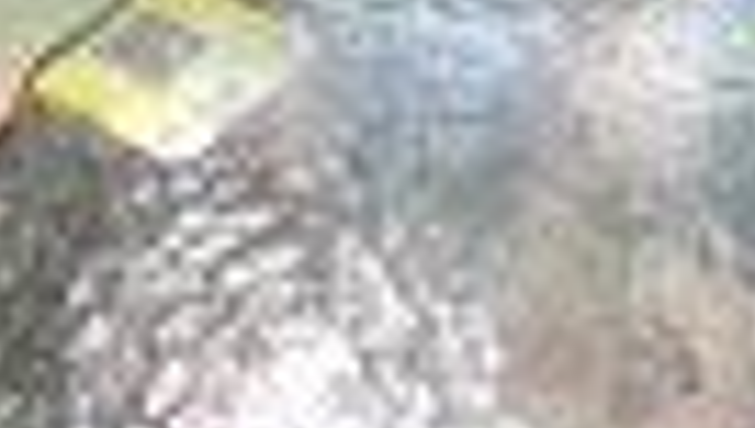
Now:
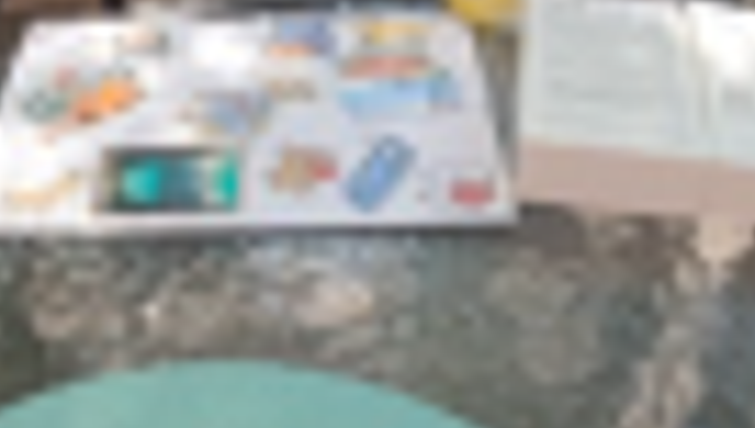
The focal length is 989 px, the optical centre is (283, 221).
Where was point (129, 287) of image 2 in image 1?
out of view
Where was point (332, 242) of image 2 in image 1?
out of view
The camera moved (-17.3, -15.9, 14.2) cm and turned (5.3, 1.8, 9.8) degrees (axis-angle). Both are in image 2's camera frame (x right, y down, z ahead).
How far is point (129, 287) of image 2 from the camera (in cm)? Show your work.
Same point in image 1: out of view, so can't triangulate
Estimated depth ~ 33.8 cm
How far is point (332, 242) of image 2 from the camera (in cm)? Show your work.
Same point in image 1: out of view, so can't triangulate
Estimated depth ~ 35.1 cm
